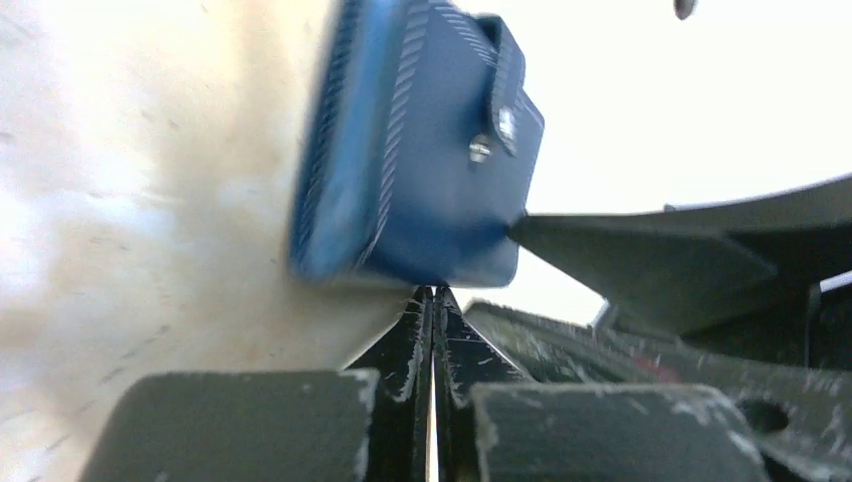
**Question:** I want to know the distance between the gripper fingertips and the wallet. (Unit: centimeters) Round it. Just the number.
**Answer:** 6

